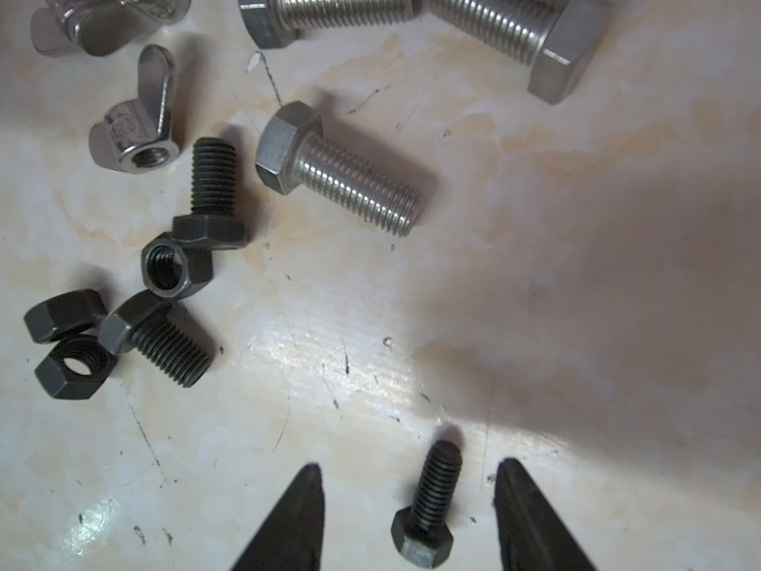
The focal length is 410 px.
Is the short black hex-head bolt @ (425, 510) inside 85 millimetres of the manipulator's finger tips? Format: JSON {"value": true}
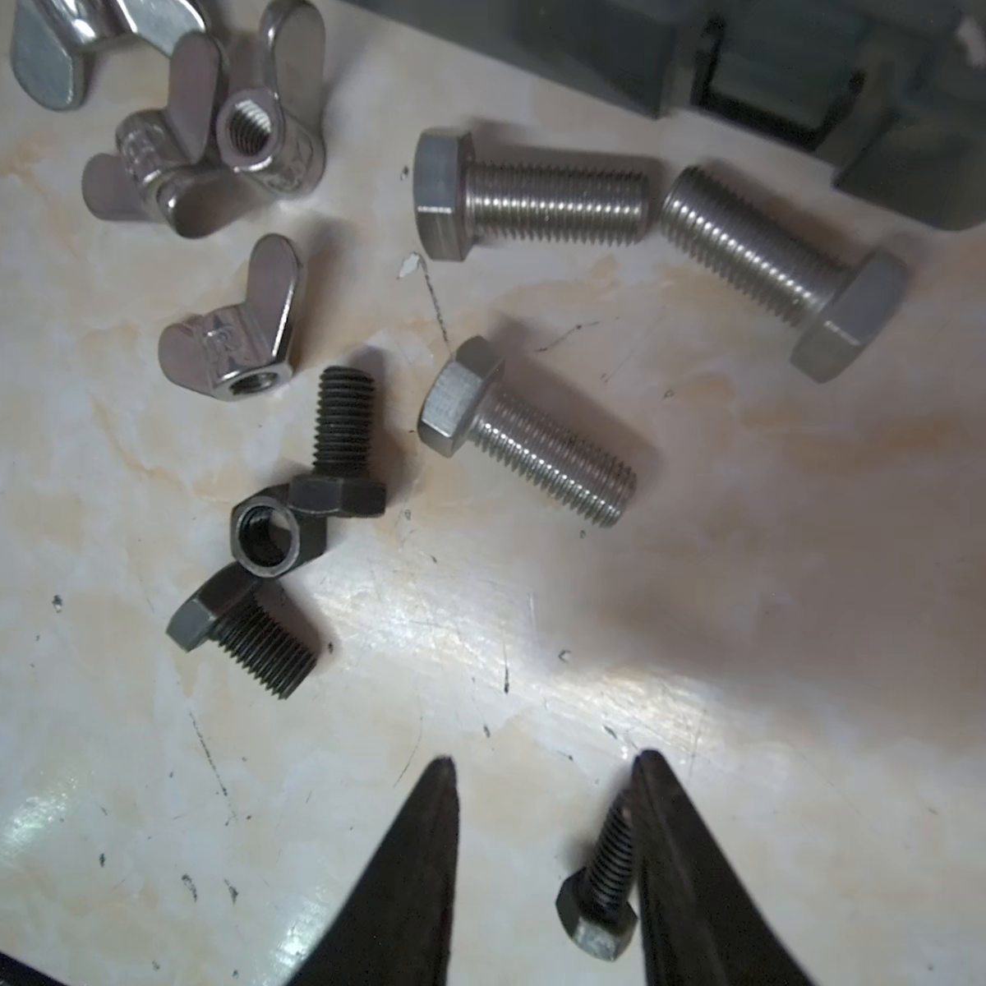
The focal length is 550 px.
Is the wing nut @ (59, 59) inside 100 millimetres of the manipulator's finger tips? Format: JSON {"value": false}
